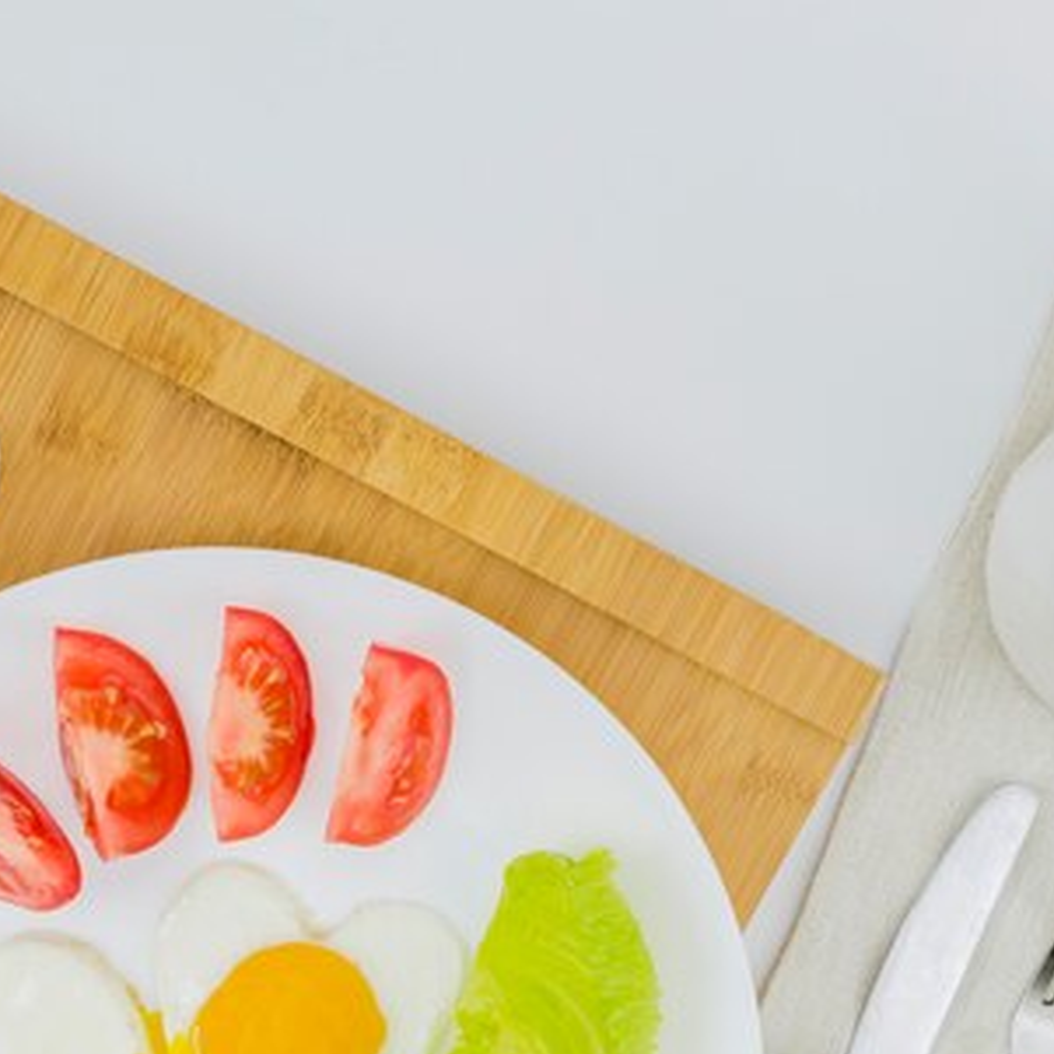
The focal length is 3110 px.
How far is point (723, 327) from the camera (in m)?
0.75
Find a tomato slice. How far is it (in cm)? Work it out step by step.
Location: (257, 723)
Edges: (250, 835), (264, 614)
Span in pixels = sqrt((264 - 250)^2 + (835 - 614)^2) = 221 px
Physical span ≈ 5.0 cm
Depth = focal length * physical span / span in pixels = 3110 * 5.0 / 221 = 70.4 cm
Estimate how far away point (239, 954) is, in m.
0.71
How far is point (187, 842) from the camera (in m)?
0.71
